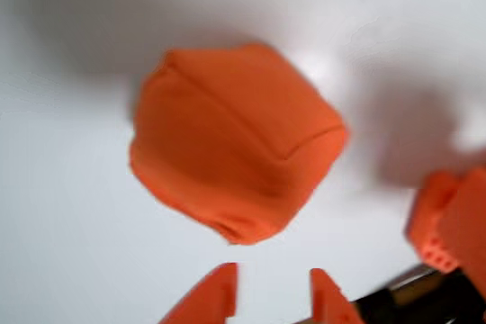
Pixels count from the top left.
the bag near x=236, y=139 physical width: 73 mm.
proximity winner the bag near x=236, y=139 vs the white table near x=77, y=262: The bag.
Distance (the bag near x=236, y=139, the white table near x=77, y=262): 161 mm.
